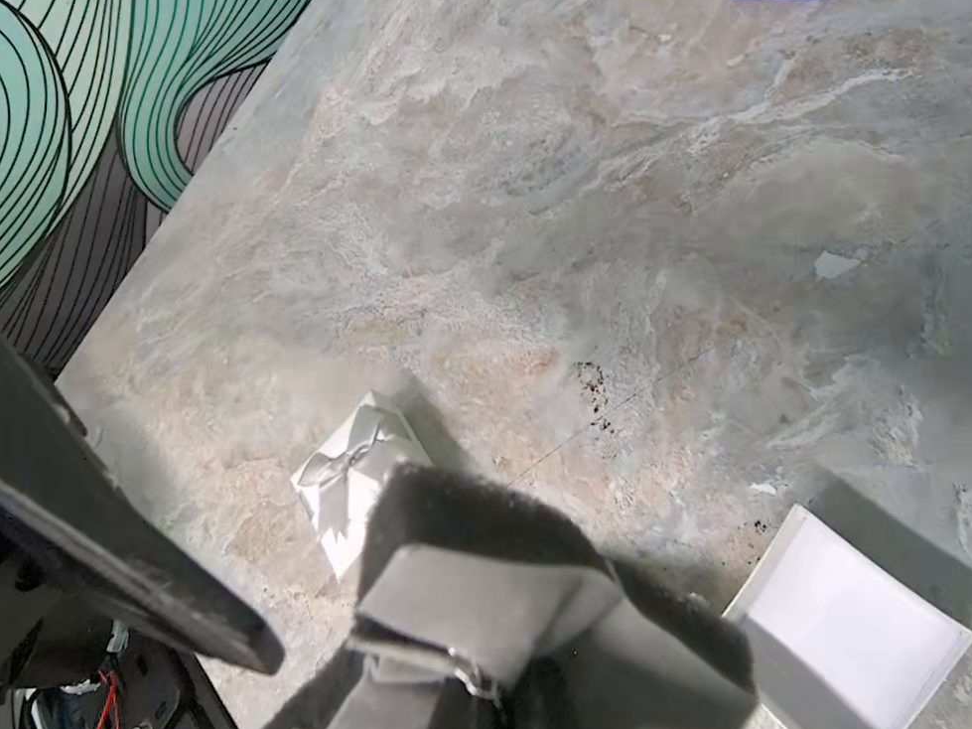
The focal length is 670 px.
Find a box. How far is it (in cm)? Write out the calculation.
Pixel: (856, 651)
Endpoints: (779, 721), (888, 574)
Size in pixels = sqrt((888 - 779)^2 + (721 - 574)^2) = 183 px
Physical size: about 7.5 cm
Distance from the camera = focal length * physical size / size in pixels = 670 * 7.5 / 183 = 27.5 cm
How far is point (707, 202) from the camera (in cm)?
39.3
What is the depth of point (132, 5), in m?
0.621
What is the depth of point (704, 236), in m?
0.386
